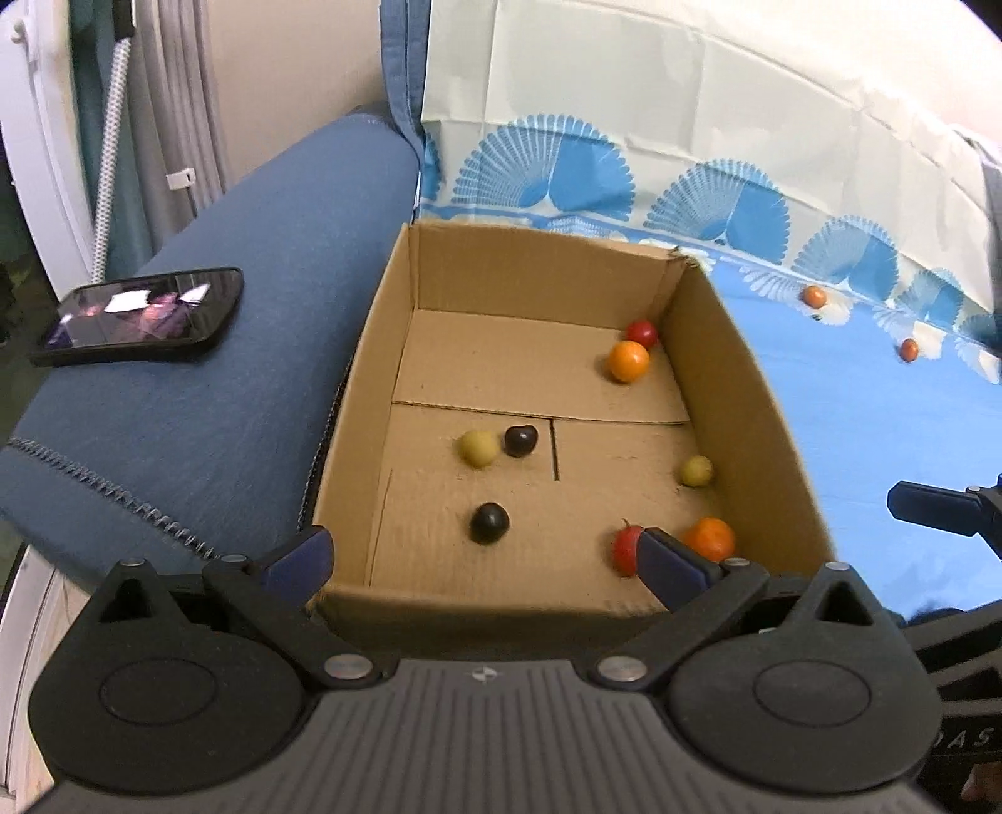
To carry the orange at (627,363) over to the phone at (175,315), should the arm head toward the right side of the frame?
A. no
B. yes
A
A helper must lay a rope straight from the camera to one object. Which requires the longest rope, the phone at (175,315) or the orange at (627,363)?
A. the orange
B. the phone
A
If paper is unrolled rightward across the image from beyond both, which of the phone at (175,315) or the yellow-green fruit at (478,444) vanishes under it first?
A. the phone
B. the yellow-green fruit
A
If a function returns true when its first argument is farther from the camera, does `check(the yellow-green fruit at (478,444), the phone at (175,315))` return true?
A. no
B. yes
B
